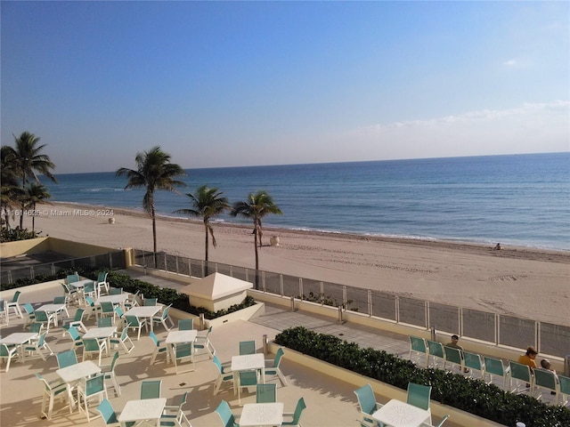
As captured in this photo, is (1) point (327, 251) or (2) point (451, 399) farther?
(1) point (327, 251)

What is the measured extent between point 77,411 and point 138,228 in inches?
1815

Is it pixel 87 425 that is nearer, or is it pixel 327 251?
pixel 87 425

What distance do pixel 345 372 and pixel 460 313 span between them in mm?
3899

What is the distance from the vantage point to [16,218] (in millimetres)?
69312

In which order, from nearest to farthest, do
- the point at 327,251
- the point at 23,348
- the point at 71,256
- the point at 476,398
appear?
the point at 476,398 < the point at 23,348 < the point at 71,256 < the point at 327,251

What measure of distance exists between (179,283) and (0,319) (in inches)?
260

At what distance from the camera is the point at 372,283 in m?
25.1

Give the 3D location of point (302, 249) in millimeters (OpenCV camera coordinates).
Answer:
(1488, 3090, 37156)

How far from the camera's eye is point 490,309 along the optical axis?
20.1m

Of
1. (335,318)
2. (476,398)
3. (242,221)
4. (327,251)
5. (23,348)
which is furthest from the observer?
(242,221)

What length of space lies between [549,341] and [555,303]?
41.2ft

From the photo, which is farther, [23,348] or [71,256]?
[71,256]

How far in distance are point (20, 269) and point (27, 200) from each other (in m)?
16.5

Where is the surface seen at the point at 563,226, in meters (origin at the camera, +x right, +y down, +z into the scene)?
(29.10, 1.35, 45.34)

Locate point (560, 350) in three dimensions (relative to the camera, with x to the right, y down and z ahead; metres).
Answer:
(6.51, 3.25, 10.25)

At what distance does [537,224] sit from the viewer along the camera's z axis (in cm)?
4716

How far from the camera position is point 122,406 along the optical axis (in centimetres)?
880

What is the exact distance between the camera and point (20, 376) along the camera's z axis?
410 inches

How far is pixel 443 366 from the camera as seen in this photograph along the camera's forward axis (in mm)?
10070

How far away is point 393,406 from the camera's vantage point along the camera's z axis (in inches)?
284

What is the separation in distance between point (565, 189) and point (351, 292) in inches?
3238

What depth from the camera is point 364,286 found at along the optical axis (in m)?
24.4
